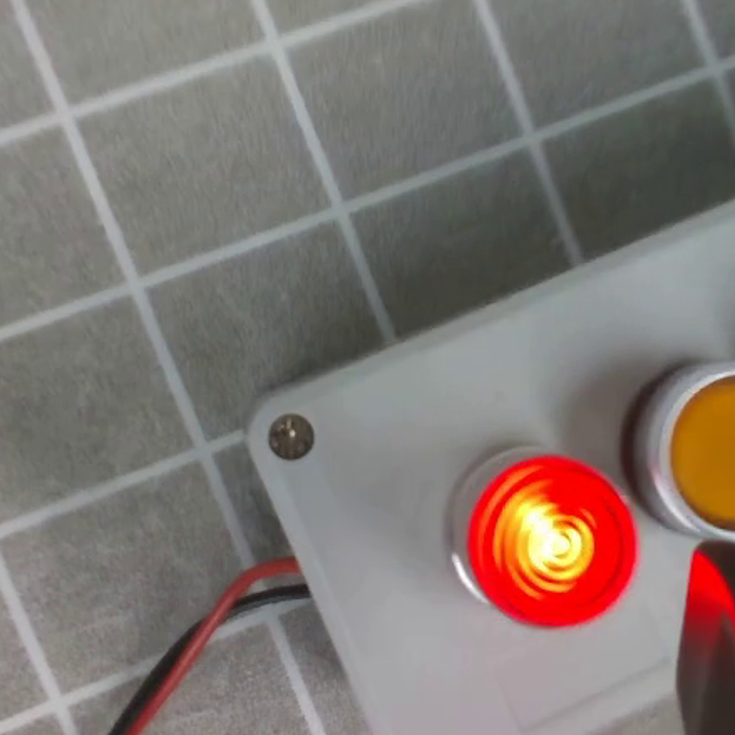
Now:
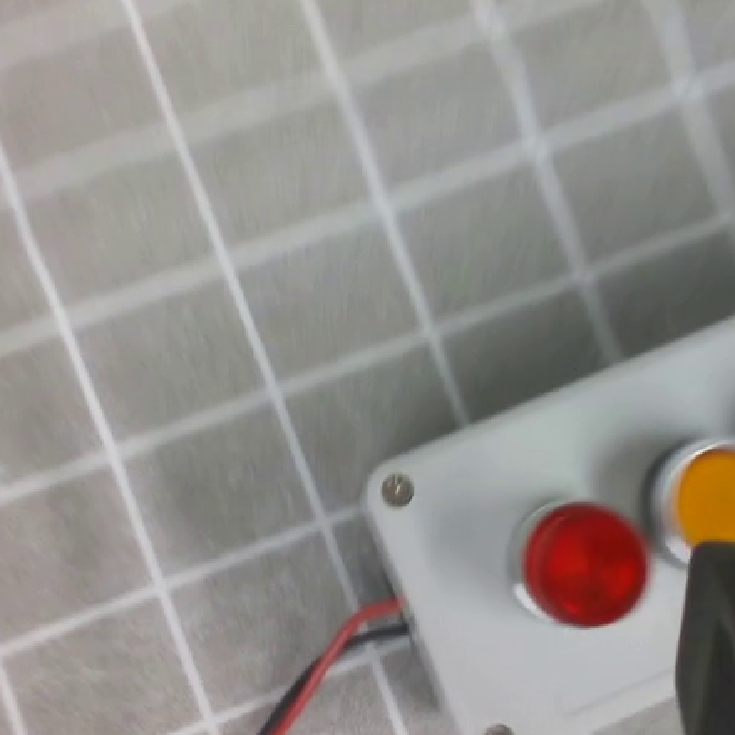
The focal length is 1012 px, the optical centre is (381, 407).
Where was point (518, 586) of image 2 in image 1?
[458, 561]
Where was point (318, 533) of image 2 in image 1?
[197, 464]
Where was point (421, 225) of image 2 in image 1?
[323, 66]
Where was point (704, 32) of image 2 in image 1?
out of view
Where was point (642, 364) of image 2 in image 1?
[624, 261]
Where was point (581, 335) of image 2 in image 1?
[529, 217]
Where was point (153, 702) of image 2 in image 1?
out of view
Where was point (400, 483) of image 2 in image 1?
[295, 427]
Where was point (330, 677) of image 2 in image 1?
[215, 642]
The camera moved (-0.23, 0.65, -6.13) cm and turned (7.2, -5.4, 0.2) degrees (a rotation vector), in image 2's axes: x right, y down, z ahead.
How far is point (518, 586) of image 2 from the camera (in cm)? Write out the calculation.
Match in image 1: (458, 561)
Lens distortion: small
Without the rotation = (458, 561) rotated by (-7.2, 5.4, -0.2) degrees = (559, 697)
Shift in y = 697 - 586 = 111 px
Pixels from centre = 697 - 407 = 290 px
Depth = (focal length × move down - pixels from centre × move ahead) / shift = (1012 × 0.65 - 290 × (-6.13)) / 111 = (657.8 - (-1777.7)) / 111 = 2435.5 / 111 = 21.9 cm
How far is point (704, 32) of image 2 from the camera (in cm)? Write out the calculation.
Match in image 1: out of view, so can't triangulate
Depth by eye ≈ 30.3 cm
